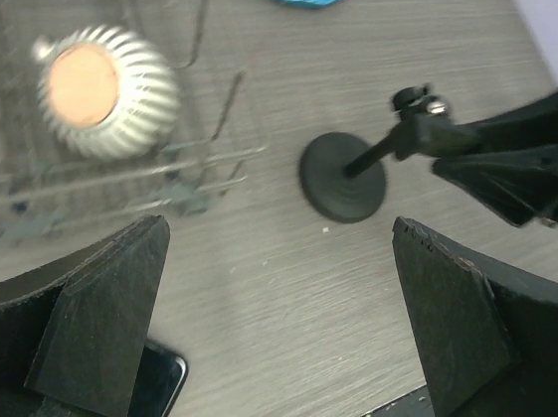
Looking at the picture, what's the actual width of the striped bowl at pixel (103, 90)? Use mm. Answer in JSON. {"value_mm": 103}
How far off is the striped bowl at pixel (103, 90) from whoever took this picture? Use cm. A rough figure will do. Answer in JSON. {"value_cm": 27}
